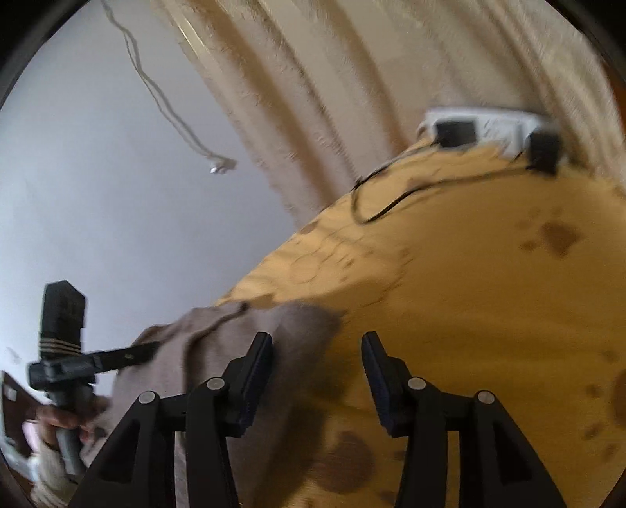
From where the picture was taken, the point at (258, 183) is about 78.4 centimetres away.
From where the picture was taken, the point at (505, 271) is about 12.6 centimetres away.
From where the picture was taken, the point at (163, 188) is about 63.8 centimetres away.
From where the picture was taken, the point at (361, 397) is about 11.2 centimetres away.
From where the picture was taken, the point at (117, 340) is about 74.1 centimetres away.
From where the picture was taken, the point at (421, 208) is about 21.1 centimetres away.
